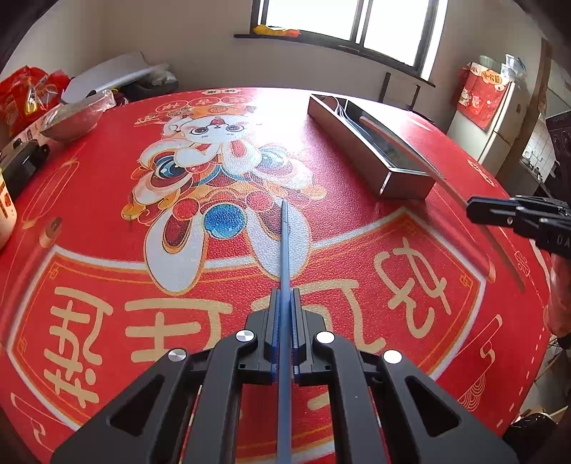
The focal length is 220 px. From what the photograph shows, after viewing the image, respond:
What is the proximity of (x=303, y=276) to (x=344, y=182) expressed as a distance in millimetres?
129

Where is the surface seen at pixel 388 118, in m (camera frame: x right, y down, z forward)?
(0.279, -0.316, 0.475)

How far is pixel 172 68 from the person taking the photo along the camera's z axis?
824 mm

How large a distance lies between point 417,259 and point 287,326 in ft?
0.43

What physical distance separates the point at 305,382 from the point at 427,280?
5.65 inches

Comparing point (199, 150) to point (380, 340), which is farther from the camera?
point (199, 150)

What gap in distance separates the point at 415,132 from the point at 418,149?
14.0 cm

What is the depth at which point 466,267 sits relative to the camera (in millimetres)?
169

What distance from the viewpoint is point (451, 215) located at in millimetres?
224

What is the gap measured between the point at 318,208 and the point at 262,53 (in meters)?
1.24

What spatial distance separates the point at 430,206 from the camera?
0.23m

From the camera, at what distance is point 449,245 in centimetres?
18.7

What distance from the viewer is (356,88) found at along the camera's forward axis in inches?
46.39

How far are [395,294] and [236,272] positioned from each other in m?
0.12

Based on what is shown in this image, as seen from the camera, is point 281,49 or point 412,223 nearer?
point 412,223

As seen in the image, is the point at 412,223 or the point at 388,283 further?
the point at 412,223

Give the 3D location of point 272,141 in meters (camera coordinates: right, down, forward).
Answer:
(-0.015, -0.127, 0.272)

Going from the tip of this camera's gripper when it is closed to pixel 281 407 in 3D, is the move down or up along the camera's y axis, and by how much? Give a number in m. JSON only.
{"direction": "down", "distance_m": 0.045}

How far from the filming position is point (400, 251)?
0.17 m

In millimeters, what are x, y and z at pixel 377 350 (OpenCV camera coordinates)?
(59, 71, 116)

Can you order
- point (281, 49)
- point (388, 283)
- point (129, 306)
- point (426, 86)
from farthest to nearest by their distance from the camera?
point (426, 86) > point (281, 49) > point (388, 283) > point (129, 306)

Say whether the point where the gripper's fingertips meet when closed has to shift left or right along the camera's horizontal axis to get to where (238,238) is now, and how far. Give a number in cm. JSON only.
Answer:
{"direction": "left", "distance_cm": 3.3}

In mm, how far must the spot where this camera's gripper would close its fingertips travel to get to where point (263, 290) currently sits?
14

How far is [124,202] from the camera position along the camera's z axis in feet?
0.56

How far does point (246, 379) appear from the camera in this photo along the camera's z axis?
6.8cm

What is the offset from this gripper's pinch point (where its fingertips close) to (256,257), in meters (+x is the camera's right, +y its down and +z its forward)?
(-0.019, -0.021, 0.023)

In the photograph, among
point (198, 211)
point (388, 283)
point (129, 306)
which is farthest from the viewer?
point (198, 211)
